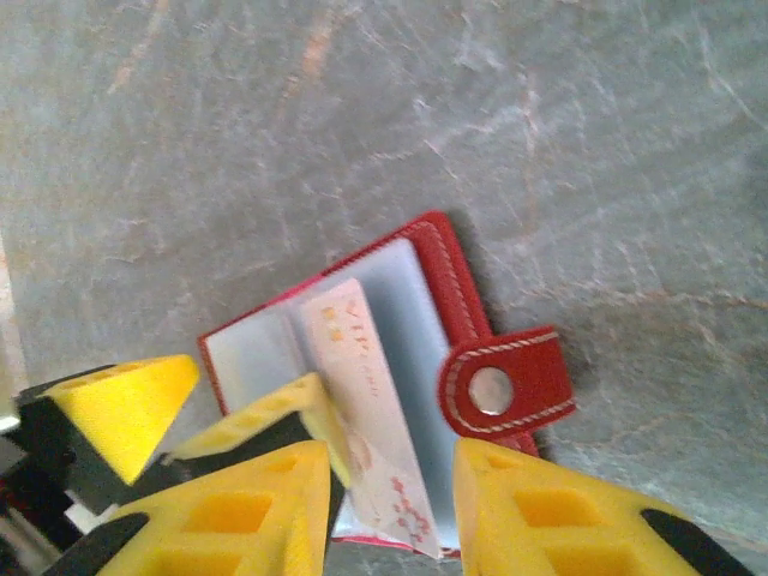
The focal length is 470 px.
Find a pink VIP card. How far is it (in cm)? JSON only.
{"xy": [390, 503], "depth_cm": 15.4}
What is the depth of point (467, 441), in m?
0.09
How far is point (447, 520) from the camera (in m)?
0.14
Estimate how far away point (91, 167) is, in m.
0.32
